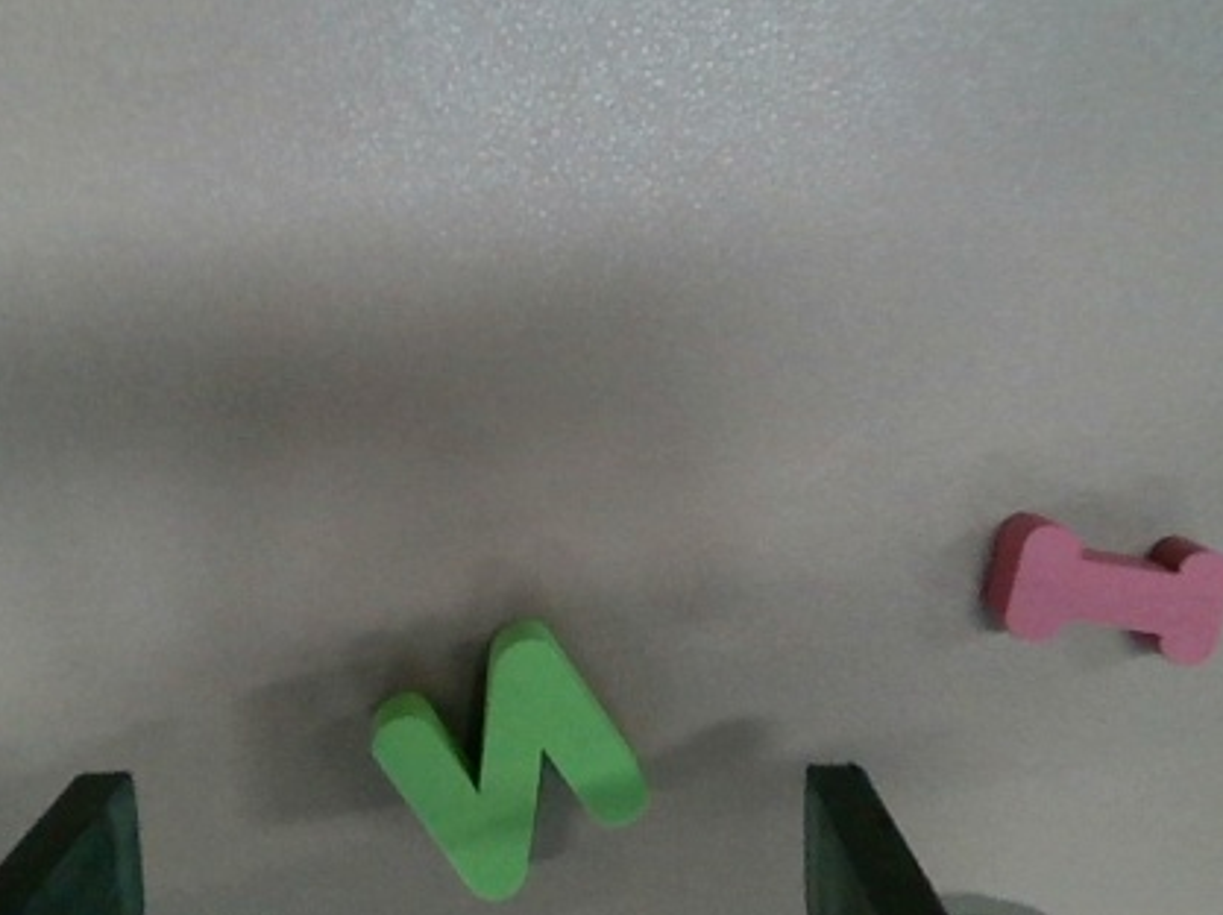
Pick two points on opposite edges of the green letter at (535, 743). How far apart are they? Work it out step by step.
Physical size ~ 3.0 cm
Edge pixels: (418, 818), (599, 703)
Apparent size = sqrt((599 - 418)**2 + (818 - 703)**2) = 214 px
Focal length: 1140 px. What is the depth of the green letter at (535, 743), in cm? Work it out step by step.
Distance = focal length * physical size / apparent size = 1140 * 3.0 / 214 = 16.0 cm
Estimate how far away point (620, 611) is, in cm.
16.2
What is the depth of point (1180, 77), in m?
0.154
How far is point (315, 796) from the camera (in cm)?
16.4
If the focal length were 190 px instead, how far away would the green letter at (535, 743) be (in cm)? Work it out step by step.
Distance = focal length * physical size / apparent size = 190 * 3.0 / 214 = 2.7 cm
